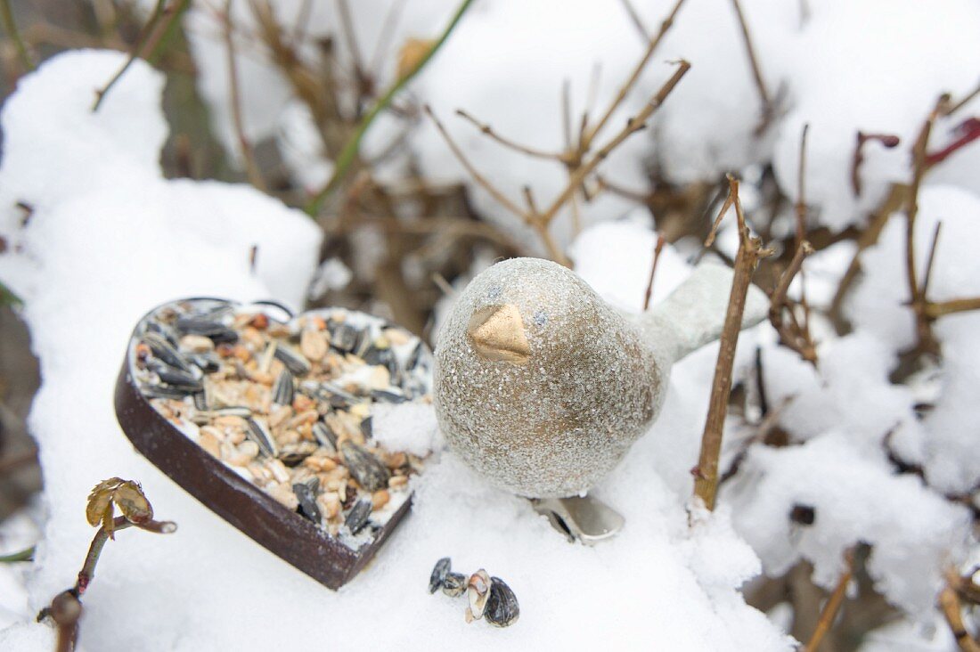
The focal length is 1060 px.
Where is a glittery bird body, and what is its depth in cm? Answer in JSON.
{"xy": [564, 372], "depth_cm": 20.7}
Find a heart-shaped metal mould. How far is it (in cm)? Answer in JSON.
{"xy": [277, 421], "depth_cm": 24.9}
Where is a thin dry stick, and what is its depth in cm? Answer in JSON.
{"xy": [726, 354], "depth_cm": 22.4}
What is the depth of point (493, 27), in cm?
36.4
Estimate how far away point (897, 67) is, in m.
0.30
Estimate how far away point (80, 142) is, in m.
0.30
